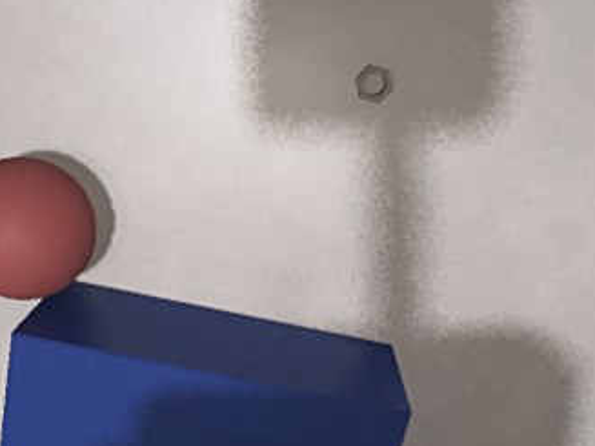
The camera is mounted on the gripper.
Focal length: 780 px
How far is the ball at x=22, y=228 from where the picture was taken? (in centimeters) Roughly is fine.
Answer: 20 cm from the camera.
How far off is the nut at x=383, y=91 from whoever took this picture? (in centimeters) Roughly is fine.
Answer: About 23 cm from the camera.
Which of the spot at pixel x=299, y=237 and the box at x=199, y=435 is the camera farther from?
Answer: The spot at pixel x=299, y=237 sits farther back.
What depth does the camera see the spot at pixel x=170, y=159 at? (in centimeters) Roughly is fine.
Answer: That's 24 cm.
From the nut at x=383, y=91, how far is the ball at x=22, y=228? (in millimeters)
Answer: Looks like 108 mm.
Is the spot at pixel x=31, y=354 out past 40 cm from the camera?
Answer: no
